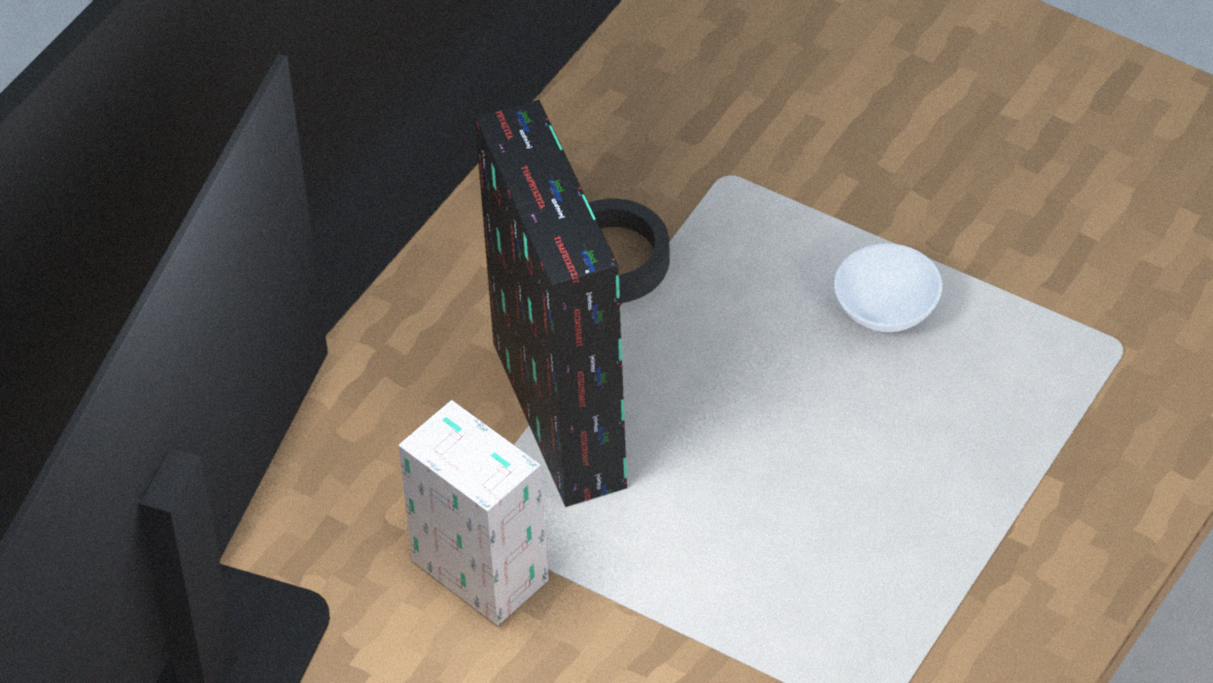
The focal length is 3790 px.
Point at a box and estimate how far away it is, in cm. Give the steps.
Location: (553, 302)
Edge pixels: (538, 100), (572, 505)
Apparent size = √((572 - 538)² + (505 - 100)²) = 406 px
Real size ≈ 34.8 cm
Depth = focal length × real size / apparent size = 3790 × 34.8 / 406 = 324.9 cm
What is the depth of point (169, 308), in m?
2.79
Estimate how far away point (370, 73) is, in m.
3.33
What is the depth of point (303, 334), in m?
3.10
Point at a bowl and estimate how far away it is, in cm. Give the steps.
Location: (888, 287)
Edge pixels: (834, 287), (941, 287)
Apparent size = 941 - 834 = 107 px
Real size ≈ 9.2 cm
Depth = focal length × real size / apparent size = 3790 × 9.2 / 107 = 325.9 cm
